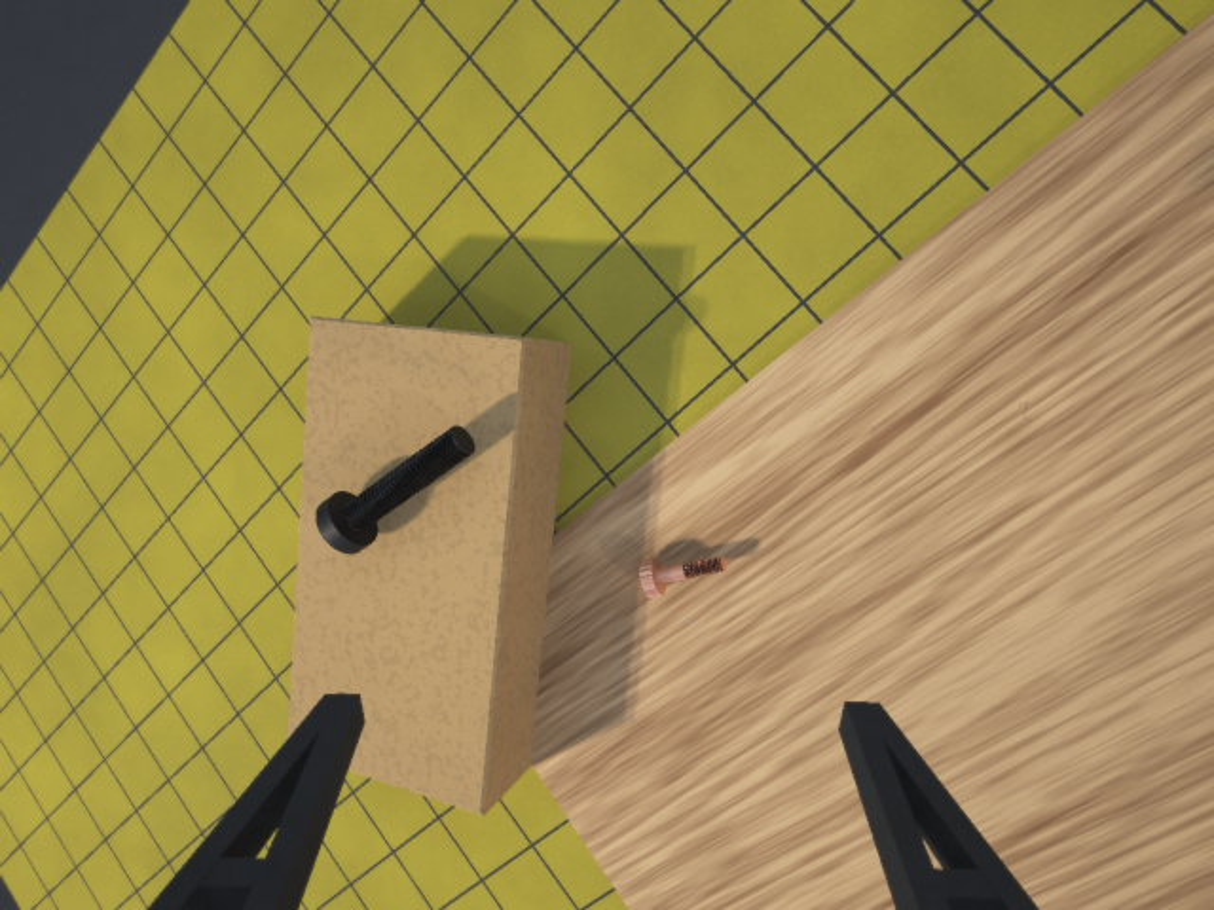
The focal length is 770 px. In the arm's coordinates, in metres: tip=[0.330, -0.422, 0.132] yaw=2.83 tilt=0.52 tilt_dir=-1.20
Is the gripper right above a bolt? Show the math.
Bolt: pixel (674, 573)
Going straight down, the gripper lands at: (732, 565)
Gap right in the picture ≈ -0.014 m
Gap up in the picture ≈ -0.002 m
Picture right, in the arm's axes = (cos(yaw), sin(yaw)) = (cos(2.83), sin(2.83)) = (-0.952, 0.307)
Picture up, in the arm's axes = (-sin(yaw), cos(yaw)) = (-0.307, -0.952)
Move = gap right × picture right + gap up × picture up = -0.014 × (-0.952, 0.307) + (-0.002) × (-0.307, -0.952) = (0.014, -0.002) m
Goal = tip + move = (0.330, -0.422) + (0.014, -0.002) = (0.344, -0.424) m
Distance to move = √(0.014² + (-0.002)²) = 0.014 m
Lined up (within 0.02 m)? 0.014 < 0.02, so yes
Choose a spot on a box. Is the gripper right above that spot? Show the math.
Box: pixel (433, 558)
Going straight down, the gripper lands at: (732, 565)
Gap right in the picture ≈ -0.070 m
Gap up in the picture ≈ 0.001 m
Picture right, in the arm's axes = (cos(yaw), sin(yaw)) = (cos(2.83), sin(2.83)) = (-0.952, 0.307)
Picture up, in the arm's axes = (-sin(yaw), cos(yaw)) = (-0.307, -0.952)
Move = gap right × picture right + gap up × picture up = -0.070 × (-0.952, 0.307) + 0.001 × (-0.307, -0.952) = (0.066, -0.022) m
Goal = tip + move = (0.330, -0.422) + (0.066, -0.022) = (0.396, -0.444) m
Distance to move = √(0.066² + (-0.022)²) = 0.070 m
Lined up (within 0.02 m)? 0.070 ≥ 0.02, so no
